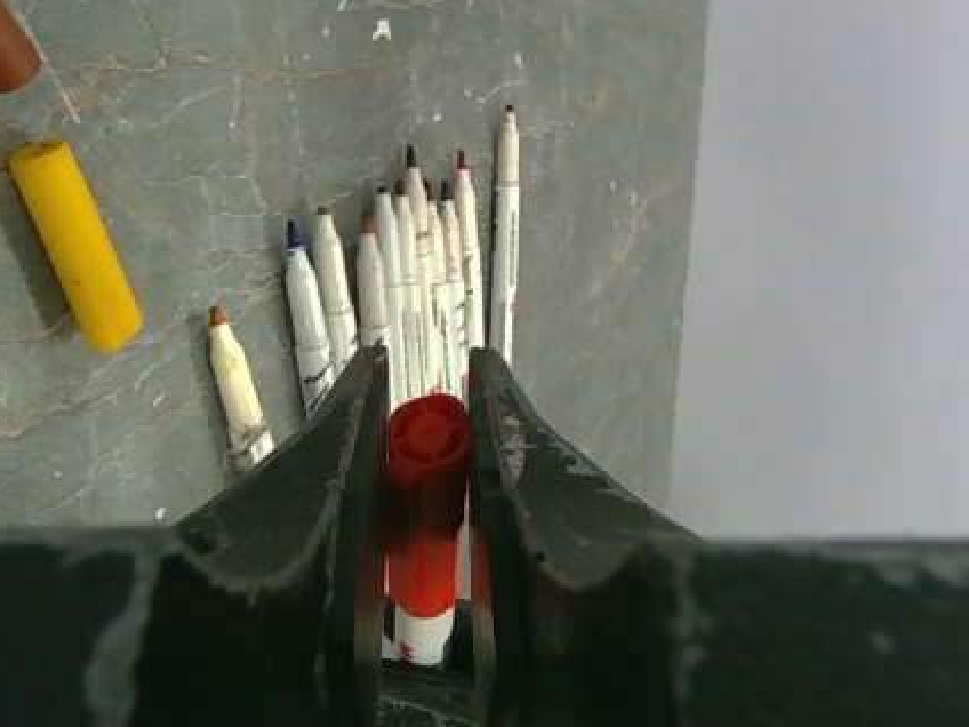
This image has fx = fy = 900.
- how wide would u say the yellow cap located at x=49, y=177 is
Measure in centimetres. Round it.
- 1 cm
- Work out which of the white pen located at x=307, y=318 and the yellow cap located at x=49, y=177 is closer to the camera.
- the yellow cap
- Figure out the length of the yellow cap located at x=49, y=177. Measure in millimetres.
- 42 mm
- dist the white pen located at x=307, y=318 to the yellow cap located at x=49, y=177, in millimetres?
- 93 mm
